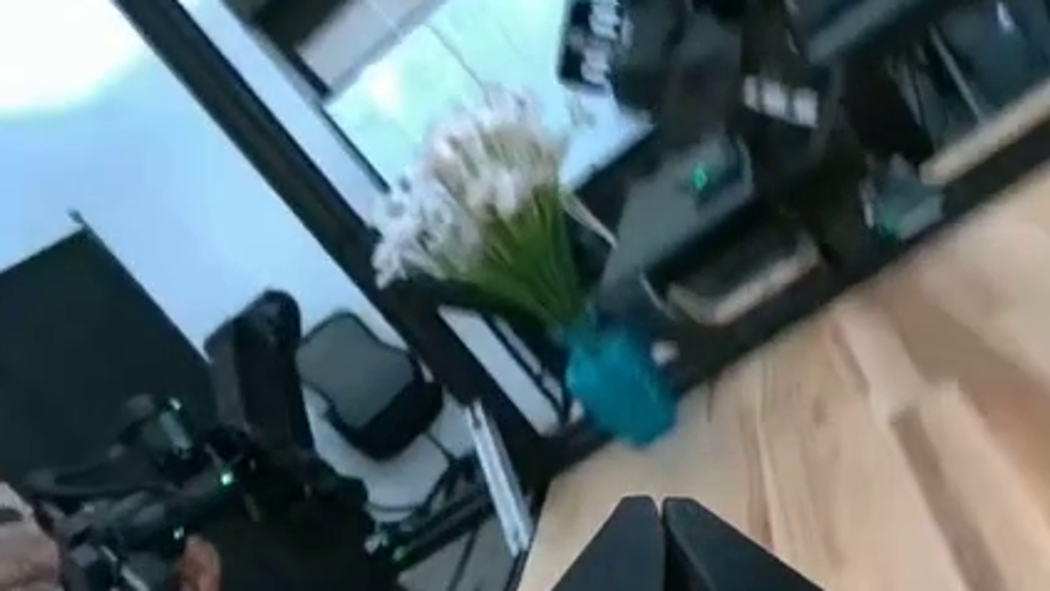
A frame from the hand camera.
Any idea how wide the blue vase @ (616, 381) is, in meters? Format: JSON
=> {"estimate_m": 0.07}
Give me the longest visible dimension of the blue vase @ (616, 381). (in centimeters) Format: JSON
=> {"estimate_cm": 12}
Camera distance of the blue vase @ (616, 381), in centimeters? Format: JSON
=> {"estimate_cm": 69}
